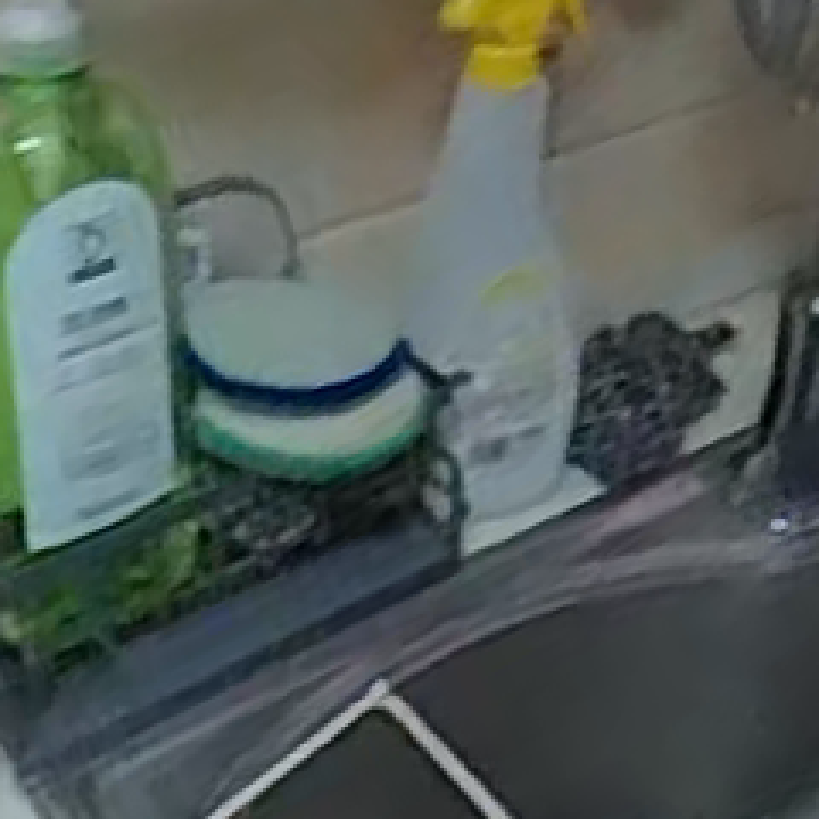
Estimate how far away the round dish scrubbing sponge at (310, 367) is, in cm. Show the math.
Opposite edges: (191, 381), (438, 383)
Real size ~ 10.9 cm
Size in pixels = sqrt((438 - 191)**2 + (383 - 381)**2) = 247 px
Focal length ~ 1960 px
Depth = focal length * real size / size in pixels = 1960 * 10.9 / 247 = 86.5 cm
